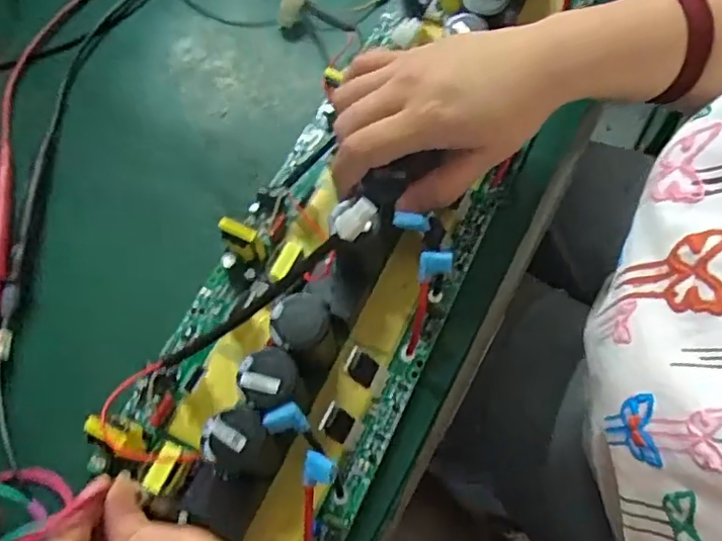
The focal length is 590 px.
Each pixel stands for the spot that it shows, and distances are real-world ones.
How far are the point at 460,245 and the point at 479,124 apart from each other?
3.30 inches

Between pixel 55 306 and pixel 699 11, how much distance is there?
42.0cm

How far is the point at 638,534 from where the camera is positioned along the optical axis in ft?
0.878

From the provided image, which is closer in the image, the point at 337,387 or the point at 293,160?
the point at 337,387

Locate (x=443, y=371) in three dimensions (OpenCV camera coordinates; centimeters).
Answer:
(4.9, 5.9, 34.8)

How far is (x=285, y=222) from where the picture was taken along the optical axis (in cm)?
37.6

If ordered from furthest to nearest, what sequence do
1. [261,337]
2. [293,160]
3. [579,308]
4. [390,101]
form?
[579,308] > [293,160] > [261,337] > [390,101]

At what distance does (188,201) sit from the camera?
401 millimetres

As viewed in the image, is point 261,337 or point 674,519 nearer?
point 674,519

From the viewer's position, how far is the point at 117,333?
1.244ft

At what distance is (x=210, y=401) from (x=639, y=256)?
0.789 ft

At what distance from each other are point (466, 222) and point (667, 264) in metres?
0.133

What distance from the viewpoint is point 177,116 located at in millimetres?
413

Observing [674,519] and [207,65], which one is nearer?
[674,519]

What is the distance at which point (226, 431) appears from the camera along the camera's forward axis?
0.280m

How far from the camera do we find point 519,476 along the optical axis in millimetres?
507

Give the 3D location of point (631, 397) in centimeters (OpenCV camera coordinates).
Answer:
(12.1, 5.7, 25.9)

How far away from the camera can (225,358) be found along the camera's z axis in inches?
13.51

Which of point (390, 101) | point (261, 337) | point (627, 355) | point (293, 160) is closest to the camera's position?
point (627, 355)

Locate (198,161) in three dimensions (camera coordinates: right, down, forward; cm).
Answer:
(-10.9, -7.5, 40.9)

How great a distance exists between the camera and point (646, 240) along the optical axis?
28.6cm

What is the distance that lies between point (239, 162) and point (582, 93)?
0.738 ft
